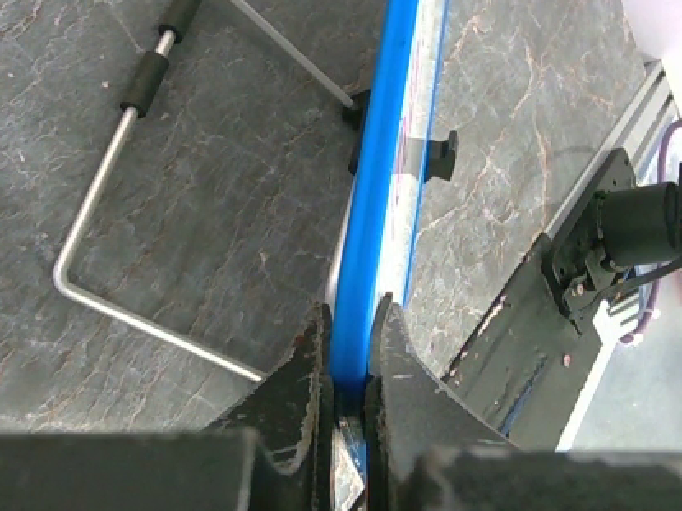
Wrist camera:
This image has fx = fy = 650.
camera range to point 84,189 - 23.7 centimetres
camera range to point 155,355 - 24.9 centimetres
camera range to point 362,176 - 10.7 centimetres
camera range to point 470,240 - 40.7 centimetres
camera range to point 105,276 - 23.9 centimetres
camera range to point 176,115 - 26.7 centimetres
